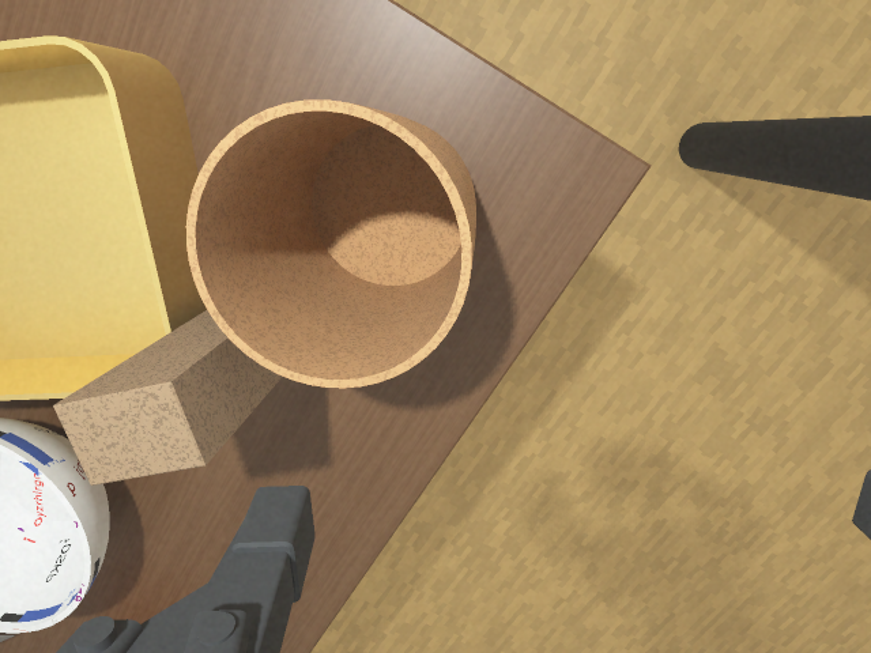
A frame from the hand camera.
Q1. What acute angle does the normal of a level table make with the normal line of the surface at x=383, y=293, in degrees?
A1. 88

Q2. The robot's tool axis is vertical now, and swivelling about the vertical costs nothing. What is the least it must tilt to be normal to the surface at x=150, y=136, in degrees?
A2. 90

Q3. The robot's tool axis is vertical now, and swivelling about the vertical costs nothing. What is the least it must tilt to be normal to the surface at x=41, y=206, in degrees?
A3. 0

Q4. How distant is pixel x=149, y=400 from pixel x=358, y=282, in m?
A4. 0.183

